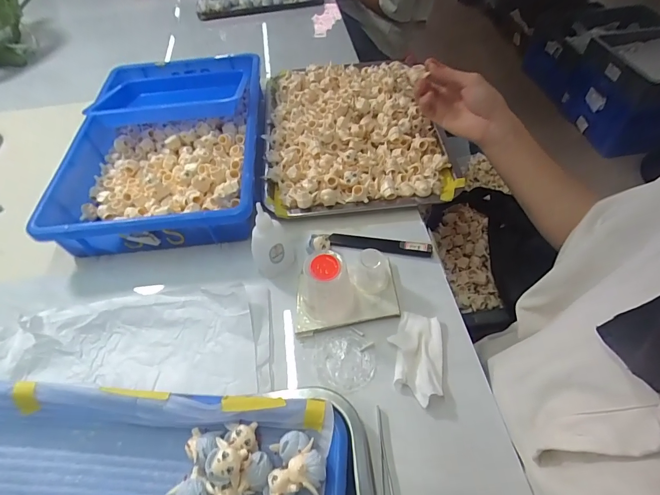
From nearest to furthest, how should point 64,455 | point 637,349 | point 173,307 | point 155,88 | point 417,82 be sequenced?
point 637,349, point 64,455, point 173,307, point 417,82, point 155,88

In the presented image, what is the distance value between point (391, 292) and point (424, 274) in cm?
5.0

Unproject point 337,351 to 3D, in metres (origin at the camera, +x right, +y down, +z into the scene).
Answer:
(0.007, 0.102, 0.362)

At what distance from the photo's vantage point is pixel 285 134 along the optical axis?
54.5 centimetres

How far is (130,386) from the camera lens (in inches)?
13.71

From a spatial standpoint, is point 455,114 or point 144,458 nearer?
point 144,458

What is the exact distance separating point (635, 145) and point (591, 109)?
24.7cm

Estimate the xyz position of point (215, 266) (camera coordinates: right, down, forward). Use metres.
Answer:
(-0.134, 0.022, 0.433)

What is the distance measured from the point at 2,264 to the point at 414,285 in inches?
19.69

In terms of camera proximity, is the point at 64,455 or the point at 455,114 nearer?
the point at 64,455

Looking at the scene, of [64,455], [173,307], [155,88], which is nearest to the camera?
[64,455]

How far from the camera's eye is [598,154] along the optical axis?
1702 mm

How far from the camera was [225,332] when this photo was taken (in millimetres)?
375

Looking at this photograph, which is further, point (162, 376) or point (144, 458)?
point (162, 376)

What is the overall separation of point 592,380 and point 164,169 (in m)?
0.502

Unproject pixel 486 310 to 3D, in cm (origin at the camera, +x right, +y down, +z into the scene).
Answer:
(23.2, 9.3, 55.1)

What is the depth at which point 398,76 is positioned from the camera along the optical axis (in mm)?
612

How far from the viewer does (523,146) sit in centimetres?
43.3

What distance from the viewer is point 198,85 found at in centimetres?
62.4

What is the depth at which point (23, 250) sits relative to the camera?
467 millimetres

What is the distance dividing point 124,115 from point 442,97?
1.393 feet

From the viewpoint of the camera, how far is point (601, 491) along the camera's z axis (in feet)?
0.665

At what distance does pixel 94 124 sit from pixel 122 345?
0.319m
